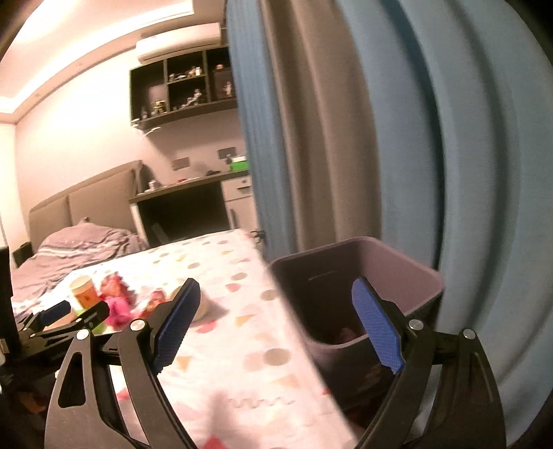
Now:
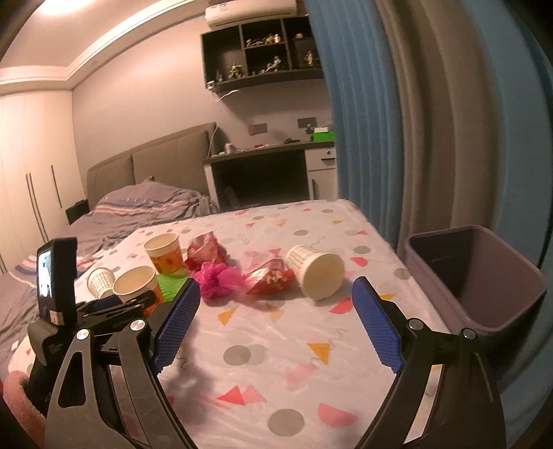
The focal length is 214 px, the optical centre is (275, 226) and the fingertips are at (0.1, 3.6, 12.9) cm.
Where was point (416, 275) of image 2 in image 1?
[281, 295]
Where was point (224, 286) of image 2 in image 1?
[120, 316]
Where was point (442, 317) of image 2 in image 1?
[294, 335]
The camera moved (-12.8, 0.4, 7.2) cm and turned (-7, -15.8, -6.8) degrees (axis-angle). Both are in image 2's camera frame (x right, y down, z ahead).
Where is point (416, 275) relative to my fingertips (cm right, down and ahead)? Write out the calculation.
Same point in image 1: (281, 295)
Lens distortion: too large to triangulate
Depth: about 27.4 cm
Right of the camera: about 22.0 cm
Down from the camera: about 7.7 cm
Offset = (right, down, depth) - fingertips = (22.0, 7.7, 27.4) - (0.1, 3.6, 12.9) = (21.9, 4.1, 14.5) cm
If I closed now, would that point be between the fingertips? no
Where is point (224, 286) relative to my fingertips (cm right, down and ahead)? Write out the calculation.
Same point in image 1: (120, 316)
Lens distortion: too large to triangulate
Depth: about 29.4 cm
Right of the camera: about -7.4 cm
Down from the camera: about 8.6 cm
Offset = (right, down, depth) - fingertips = (-7.4, 8.6, 29.4) - (0.1, 3.6, 12.9) = (-7.5, 5.0, 16.5) cm
If I closed now, would that point be between the fingertips? no
